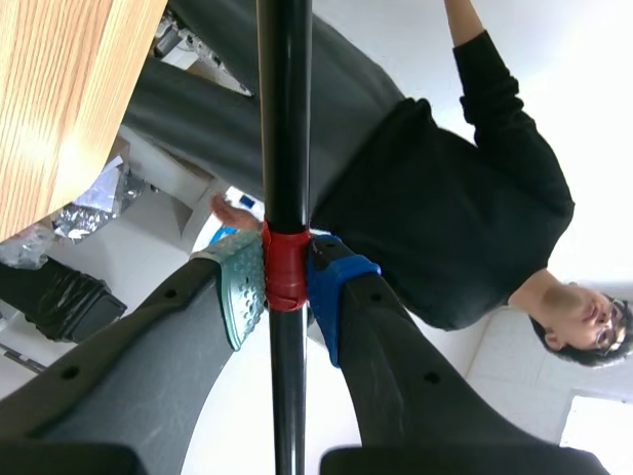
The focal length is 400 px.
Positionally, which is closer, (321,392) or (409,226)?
(409,226)

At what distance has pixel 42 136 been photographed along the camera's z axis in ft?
0.99

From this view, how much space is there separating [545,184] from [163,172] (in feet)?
5.68

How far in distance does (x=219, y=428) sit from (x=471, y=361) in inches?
62.21

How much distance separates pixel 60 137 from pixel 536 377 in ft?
7.49

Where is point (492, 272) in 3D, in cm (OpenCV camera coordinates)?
(34.7, 6.9, 78.0)

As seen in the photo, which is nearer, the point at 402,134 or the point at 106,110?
the point at 106,110

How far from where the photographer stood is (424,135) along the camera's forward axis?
2.643 ft

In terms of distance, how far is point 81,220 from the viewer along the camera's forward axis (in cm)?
167.5

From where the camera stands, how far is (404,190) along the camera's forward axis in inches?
31.00

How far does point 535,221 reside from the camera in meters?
0.78

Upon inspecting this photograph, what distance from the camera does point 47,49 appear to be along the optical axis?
253 millimetres

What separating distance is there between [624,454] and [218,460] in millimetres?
1810

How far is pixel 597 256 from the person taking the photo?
171.3cm

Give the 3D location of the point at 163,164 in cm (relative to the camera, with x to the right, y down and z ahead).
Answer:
(-74.8, -35.7, 197.1)

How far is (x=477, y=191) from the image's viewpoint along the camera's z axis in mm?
780

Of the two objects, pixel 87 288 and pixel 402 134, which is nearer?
pixel 402 134
